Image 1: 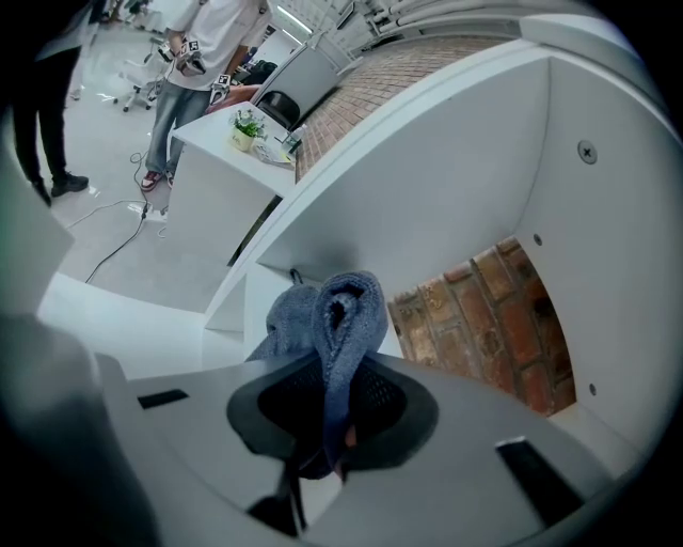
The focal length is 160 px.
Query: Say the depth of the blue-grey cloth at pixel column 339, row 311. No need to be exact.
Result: From where the picture was taken, the blue-grey cloth at pixel column 339, row 311 is about 8 centimeters away.
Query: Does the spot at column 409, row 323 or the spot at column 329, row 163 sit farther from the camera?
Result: Seen from the camera, of the spot at column 409, row 323 and the spot at column 329, row 163 the further one is the spot at column 409, row 323.
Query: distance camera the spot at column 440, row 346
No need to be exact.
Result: The spot at column 440, row 346 is at a depth of 26 centimeters.
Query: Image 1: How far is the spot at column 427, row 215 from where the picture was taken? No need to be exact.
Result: The depth of the spot at column 427, row 215 is 10 centimeters.
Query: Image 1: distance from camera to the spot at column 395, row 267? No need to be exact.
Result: The estimated depth of the spot at column 395, row 267 from the camera is 17 centimeters.
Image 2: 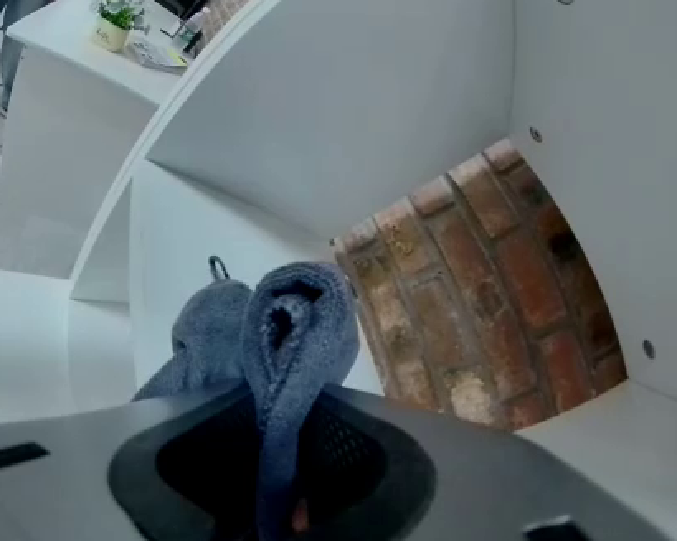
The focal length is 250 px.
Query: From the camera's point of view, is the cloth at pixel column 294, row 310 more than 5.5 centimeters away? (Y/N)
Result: Y
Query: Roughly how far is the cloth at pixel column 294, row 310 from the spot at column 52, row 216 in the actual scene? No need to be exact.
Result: As the crow flies, the cloth at pixel column 294, row 310 to the spot at column 52, row 216 is 132 centimeters.
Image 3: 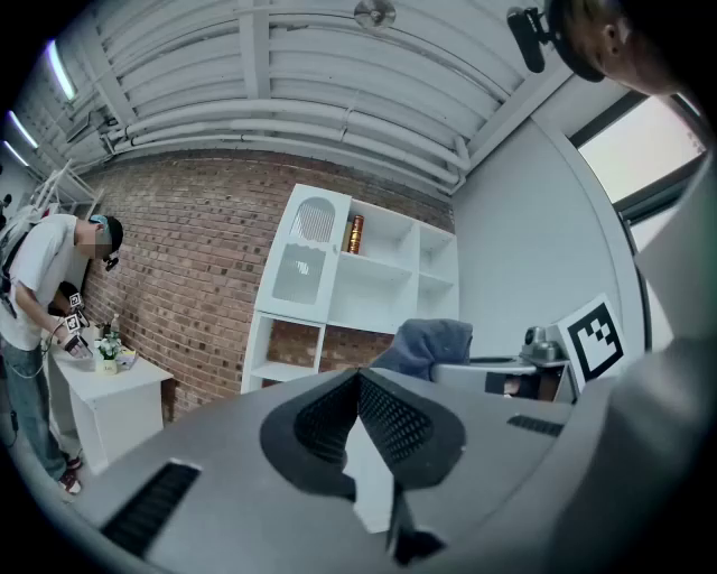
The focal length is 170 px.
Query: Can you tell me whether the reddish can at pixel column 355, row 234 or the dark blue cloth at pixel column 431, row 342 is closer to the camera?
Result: Between the reddish can at pixel column 355, row 234 and the dark blue cloth at pixel column 431, row 342, the one that comes first in depth is the dark blue cloth.
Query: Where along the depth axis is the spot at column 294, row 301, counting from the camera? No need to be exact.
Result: The spot at column 294, row 301 lies at roughly 66 centimeters from the camera.
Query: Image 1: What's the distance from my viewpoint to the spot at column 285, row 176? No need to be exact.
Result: The spot at column 285, row 176 is at a depth of 79 centimeters.
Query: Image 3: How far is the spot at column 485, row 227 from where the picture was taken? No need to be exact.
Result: The distance between the lens and the spot at column 485, row 227 is 108 centimeters.
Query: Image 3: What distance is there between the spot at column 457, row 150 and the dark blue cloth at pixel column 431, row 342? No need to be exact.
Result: The straight-line distance between the spot at column 457, row 150 and the dark blue cloth at pixel column 431, row 342 is 172 centimeters.
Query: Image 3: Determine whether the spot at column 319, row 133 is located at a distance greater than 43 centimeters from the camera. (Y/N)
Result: Y
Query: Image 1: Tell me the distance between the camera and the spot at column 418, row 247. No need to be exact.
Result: The spot at column 418, row 247 sits 14 centimeters from the camera.
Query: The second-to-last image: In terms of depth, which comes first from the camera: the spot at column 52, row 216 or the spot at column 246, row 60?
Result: Of the two, the spot at column 52, row 216 and the spot at column 246, row 60, the one nearest the camera is the spot at column 246, row 60.
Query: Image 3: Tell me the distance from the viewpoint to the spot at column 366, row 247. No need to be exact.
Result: The image puts the spot at column 366, row 247 at a depth of 107 centimeters.
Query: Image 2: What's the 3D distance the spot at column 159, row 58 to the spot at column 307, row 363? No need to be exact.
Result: distance from the spot at column 159, row 58 to the spot at column 307, row 363 is roughly 112 centimeters
